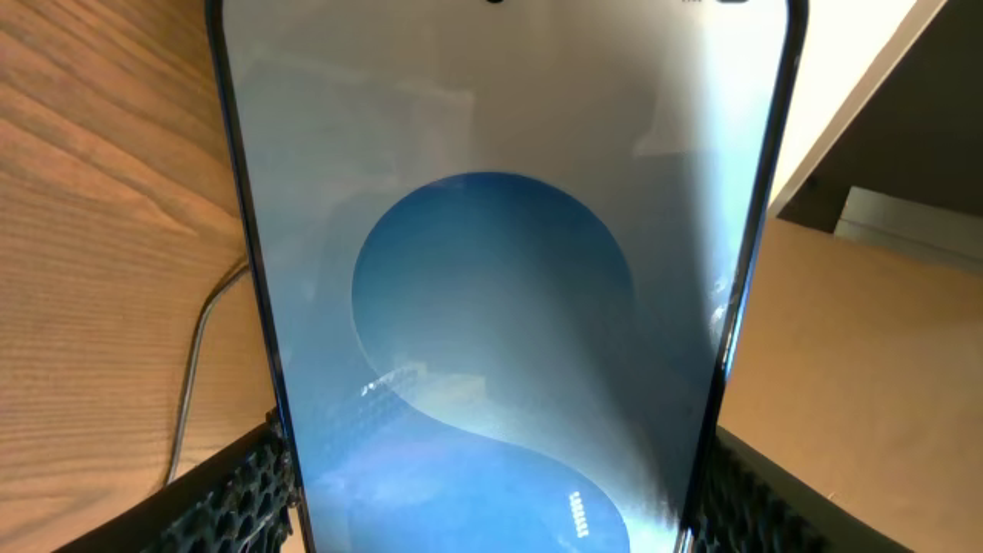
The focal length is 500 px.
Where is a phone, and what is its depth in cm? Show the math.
Pixel: (507, 152)
Endpoints: (255, 276), (748, 276)
Size in the image = 748 - 255 = 493 px
Physical size: about 7.4 cm
Distance from the camera = focal length * physical size / size in the image = 500 * 7.4 / 493 = 7.5 cm
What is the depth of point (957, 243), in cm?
71.5
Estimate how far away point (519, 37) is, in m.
0.064
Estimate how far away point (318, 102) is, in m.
0.067
